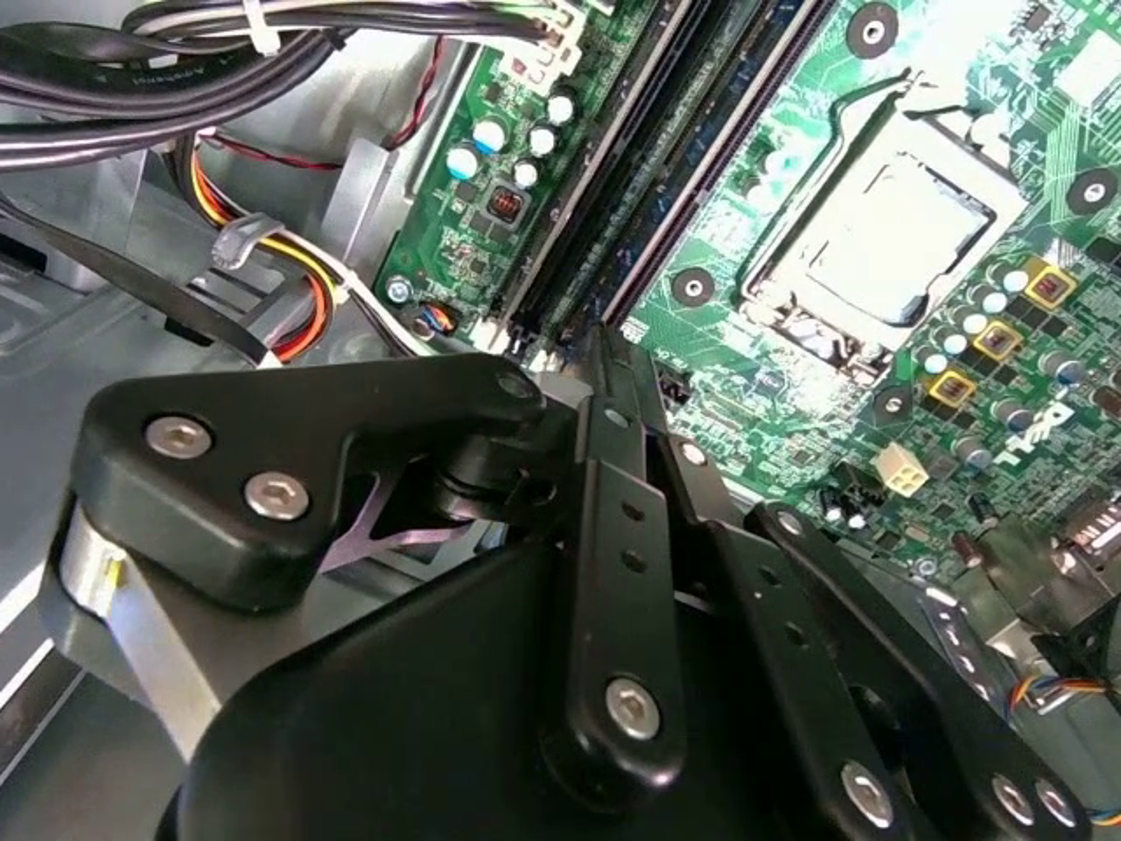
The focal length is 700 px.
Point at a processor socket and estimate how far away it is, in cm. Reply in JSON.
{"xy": [908, 205], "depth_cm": 18.0}
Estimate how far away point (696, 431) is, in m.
0.225
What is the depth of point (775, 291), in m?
0.197
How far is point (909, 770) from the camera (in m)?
0.086
